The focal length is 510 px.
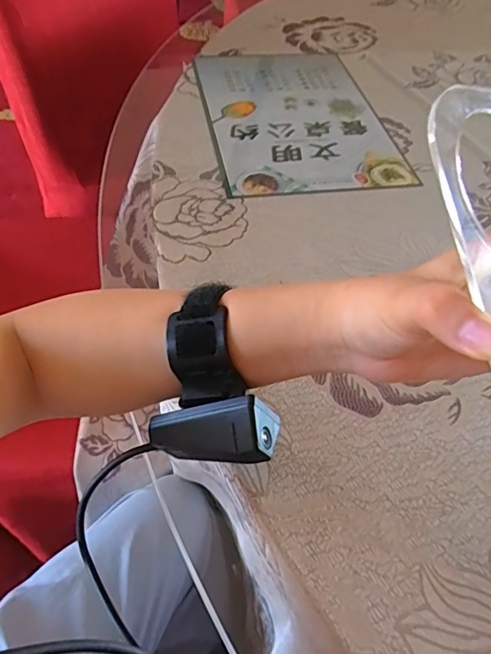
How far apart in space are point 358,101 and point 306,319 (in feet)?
1.492

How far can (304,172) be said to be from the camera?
52.2 centimetres

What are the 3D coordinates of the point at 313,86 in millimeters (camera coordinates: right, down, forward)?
(85, -298, 636)

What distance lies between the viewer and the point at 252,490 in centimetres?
30.7

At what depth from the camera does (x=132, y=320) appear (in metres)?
0.296

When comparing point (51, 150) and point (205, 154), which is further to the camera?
point (51, 150)

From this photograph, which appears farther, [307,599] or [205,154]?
[205,154]

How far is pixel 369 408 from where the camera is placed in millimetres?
349

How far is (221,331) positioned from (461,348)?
13.5 cm

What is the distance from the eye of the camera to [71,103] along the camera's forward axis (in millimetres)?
891

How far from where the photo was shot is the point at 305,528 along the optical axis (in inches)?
11.65

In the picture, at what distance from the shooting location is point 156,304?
29.8cm

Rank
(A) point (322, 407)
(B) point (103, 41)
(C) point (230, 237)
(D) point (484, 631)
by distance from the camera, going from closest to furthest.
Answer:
(D) point (484, 631) → (A) point (322, 407) → (C) point (230, 237) → (B) point (103, 41)

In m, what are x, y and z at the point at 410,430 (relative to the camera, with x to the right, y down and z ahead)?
(0.109, 0.068, 0.340)

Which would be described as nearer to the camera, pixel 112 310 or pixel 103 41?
pixel 112 310

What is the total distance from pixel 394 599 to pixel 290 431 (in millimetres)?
110

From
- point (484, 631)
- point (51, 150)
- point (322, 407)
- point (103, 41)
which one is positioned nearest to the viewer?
point (484, 631)

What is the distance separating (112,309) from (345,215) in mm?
263

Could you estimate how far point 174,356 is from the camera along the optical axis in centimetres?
28.2

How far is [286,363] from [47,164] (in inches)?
33.39

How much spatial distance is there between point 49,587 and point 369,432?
352 millimetres

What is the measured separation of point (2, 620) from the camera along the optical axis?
1.505 feet

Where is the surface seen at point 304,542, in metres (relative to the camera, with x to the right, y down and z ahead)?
(0.033, 0.122, 0.291)
